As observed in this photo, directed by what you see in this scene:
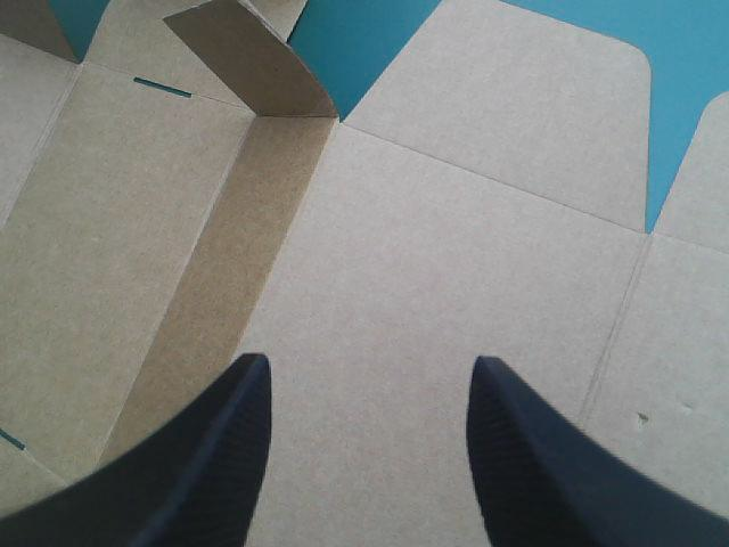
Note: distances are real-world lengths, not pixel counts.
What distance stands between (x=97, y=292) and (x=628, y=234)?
0.358m

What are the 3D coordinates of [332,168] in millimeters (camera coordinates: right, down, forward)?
(-20, -51, 362)

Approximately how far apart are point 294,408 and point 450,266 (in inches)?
4.71

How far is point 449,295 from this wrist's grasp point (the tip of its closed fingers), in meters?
0.203

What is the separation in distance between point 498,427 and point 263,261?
0.258 metres

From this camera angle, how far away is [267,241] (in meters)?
0.349

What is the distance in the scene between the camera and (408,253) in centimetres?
33.3

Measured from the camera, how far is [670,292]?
295 millimetres

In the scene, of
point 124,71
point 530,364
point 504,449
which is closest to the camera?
point 504,449

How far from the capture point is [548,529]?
0.076m

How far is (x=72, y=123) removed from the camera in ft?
1.524

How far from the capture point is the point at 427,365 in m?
0.311

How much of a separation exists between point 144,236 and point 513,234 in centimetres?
26.4

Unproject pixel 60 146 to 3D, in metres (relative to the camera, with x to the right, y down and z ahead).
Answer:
(-0.246, -0.082, 0.462)

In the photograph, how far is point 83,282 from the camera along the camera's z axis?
1.383 feet

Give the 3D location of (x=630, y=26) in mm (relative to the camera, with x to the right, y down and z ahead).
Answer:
(158, -131, 337)

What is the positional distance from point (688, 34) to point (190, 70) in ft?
1.117

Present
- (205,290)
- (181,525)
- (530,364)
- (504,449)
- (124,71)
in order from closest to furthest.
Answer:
(181,525)
(504,449)
(530,364)
(205,290)
(124,71)

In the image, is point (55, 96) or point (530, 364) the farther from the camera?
point (55, 96)

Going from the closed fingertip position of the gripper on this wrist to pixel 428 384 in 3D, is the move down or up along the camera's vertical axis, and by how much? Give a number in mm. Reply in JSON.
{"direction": "down", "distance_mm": 43}

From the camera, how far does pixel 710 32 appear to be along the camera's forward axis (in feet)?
1.055

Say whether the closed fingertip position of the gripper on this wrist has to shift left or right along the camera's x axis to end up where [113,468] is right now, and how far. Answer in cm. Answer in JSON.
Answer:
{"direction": "left", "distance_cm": 3.5}

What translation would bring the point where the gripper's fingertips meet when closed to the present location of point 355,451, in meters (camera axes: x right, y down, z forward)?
(-0.005, 0.079, 0.184)

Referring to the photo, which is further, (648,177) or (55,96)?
(55,96)

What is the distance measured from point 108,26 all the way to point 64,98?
71 mm

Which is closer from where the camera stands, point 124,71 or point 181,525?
point 181,525

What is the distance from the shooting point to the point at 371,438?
306 mm
